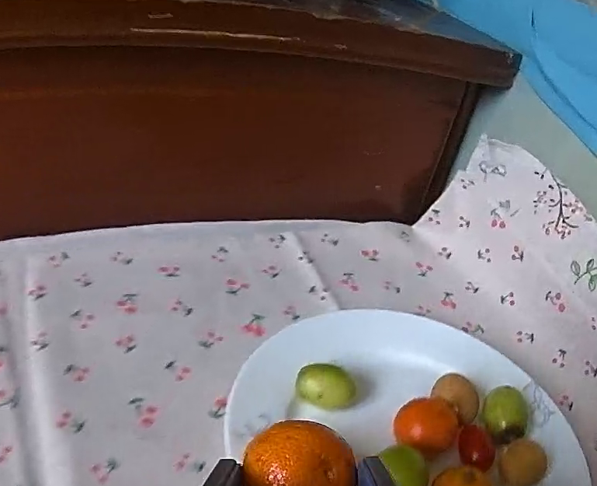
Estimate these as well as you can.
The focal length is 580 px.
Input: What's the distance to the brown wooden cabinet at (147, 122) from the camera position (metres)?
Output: I'd estimate 0.349 metres.
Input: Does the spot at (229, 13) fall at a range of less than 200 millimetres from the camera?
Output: No.
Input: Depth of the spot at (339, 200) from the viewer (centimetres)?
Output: I'd estimate 45.1 centimetres.
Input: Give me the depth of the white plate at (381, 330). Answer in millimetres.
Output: 350 millimetres, roughly.
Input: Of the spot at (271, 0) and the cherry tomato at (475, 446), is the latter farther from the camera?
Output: No.
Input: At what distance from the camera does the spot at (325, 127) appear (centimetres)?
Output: About 40.5 centimetres.
